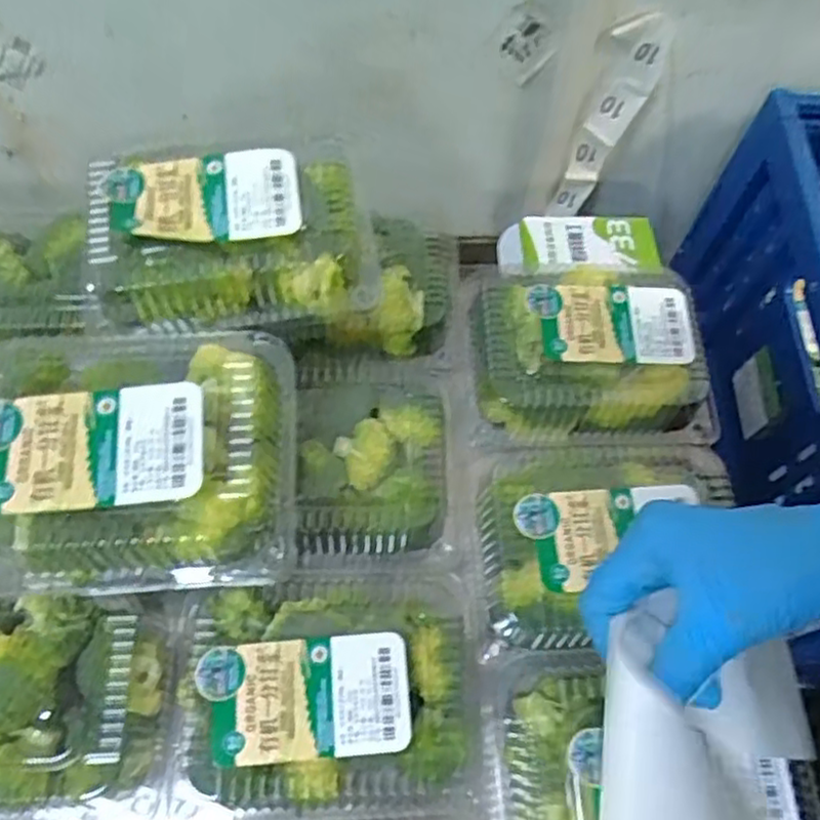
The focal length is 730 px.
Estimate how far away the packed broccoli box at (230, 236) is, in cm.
43.0
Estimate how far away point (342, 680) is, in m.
0.390
